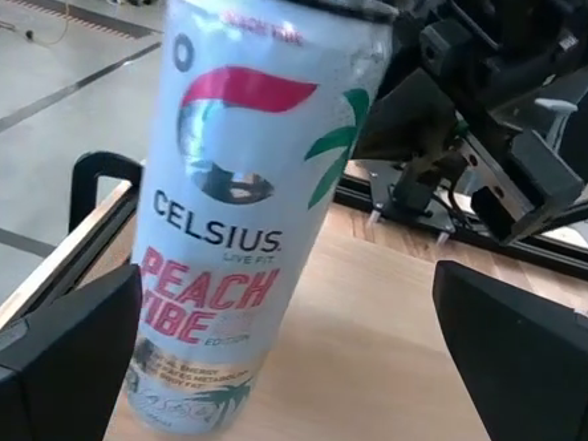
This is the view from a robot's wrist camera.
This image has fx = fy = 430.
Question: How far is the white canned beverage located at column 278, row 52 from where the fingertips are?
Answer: 5.7 cm

